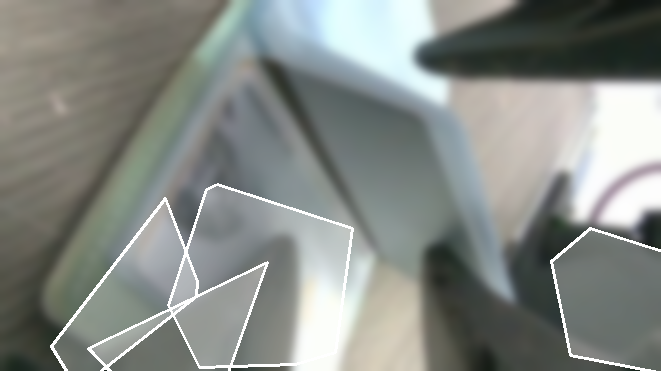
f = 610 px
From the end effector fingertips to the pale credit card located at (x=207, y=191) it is 41 millimetres.
